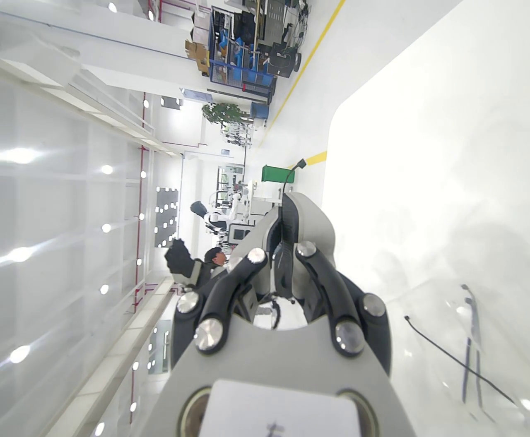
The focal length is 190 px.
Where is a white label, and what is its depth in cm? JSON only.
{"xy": [276, 408], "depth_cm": 4.2}
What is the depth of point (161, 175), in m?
6.759
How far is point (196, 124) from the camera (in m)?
6.576
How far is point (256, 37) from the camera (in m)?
3.128
